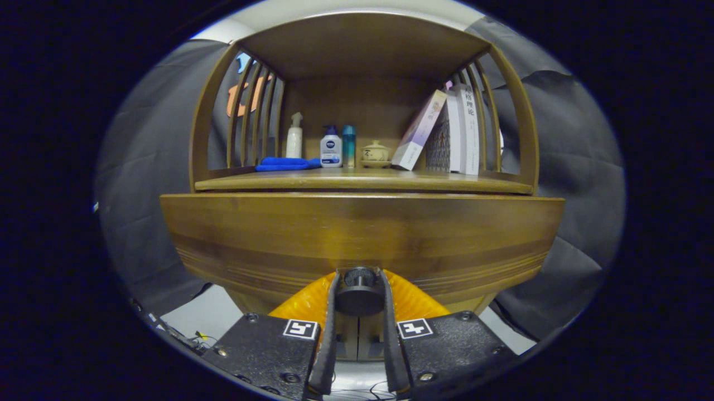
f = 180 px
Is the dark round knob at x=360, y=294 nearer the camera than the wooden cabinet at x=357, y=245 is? Yes.
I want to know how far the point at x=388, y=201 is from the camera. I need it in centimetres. Approximately 13.1 centimetres.
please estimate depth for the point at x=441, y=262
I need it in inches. Somewhere near 5.6 inches.
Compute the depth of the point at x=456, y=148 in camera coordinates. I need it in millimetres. Its depth is about 348 millimetres.
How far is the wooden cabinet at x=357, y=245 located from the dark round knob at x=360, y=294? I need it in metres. Approximately 0.049 metres.
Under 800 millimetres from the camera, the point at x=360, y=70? Yes.
